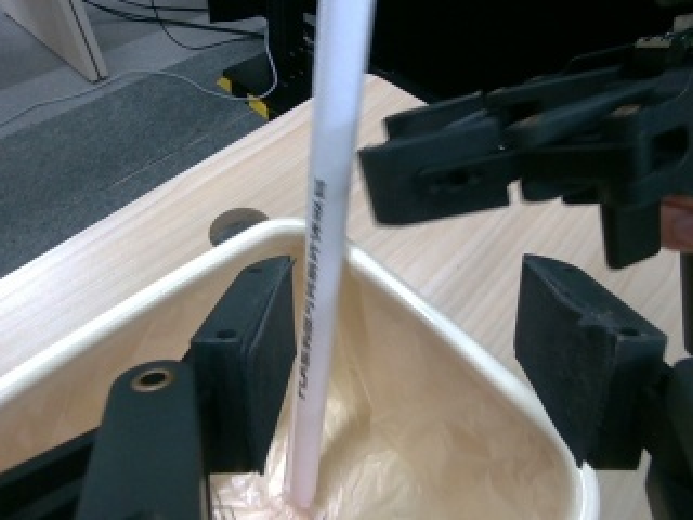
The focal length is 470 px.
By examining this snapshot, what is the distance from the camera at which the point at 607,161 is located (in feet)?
0.331

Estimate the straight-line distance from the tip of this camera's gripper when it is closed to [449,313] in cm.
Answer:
24.4

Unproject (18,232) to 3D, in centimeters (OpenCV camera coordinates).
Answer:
(-77.7, -6.4, 115.4)

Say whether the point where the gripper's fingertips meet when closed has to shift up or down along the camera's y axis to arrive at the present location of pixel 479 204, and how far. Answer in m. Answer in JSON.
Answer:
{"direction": "up", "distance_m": 0.022}

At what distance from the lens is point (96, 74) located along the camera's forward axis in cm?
149.8

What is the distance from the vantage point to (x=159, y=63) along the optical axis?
159.0cm

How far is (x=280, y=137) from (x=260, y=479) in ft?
0.984

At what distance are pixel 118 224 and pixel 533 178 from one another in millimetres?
345

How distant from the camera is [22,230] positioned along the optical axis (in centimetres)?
116.0

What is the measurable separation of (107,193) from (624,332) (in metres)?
1.363

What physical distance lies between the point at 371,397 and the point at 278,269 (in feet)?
0.527

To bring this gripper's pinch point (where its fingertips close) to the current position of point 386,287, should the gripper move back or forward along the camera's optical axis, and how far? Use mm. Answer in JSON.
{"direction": "forward", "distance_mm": 67}

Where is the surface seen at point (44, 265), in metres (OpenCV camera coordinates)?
(-0.217, 0.004, 0.349)

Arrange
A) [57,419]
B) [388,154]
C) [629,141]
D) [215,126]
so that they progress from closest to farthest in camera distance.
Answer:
[629,141] → [388,154] → [57,419] → [215,126]

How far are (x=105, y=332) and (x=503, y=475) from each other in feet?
0.527

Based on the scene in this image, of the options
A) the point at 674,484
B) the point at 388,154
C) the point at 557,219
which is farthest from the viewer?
the point at 557,219

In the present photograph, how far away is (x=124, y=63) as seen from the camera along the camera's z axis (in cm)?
157.6

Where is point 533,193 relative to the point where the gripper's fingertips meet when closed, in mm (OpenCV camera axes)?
(33, -25, 7)

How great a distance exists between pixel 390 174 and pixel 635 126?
58mm

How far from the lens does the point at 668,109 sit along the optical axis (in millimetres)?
98

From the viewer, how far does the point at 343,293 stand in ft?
0.666

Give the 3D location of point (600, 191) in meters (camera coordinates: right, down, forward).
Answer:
(0.061, -0.016, 0.108)

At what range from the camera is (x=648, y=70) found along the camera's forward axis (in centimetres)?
14.6

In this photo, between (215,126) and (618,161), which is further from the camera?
(215,126)

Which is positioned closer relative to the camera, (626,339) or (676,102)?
(626,339)

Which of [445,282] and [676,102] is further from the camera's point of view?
[445,282]

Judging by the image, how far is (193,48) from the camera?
1657 mm
